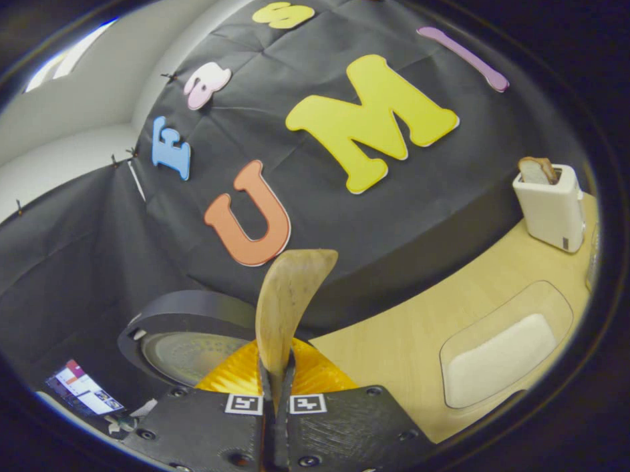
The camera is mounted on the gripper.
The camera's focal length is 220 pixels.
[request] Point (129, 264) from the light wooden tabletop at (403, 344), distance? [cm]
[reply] 104.6 centimeters
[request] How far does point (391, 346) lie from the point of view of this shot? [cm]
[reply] 43.9 centimeters
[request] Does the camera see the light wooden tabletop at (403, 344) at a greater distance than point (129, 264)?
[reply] no
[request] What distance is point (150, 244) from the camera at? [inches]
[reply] 30.9 inches
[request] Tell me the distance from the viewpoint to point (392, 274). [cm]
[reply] 59.5 centimeters
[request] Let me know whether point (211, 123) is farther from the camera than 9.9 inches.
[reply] yes
